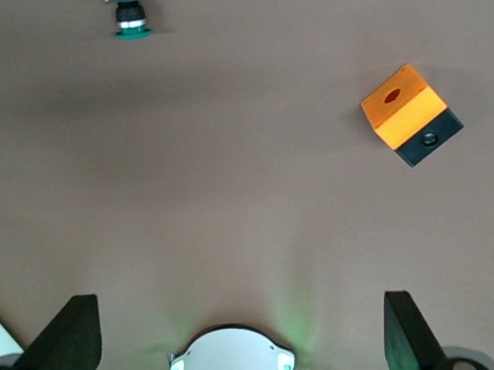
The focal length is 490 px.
How far away from the fingertips is the orange block?

37.4 centimeters

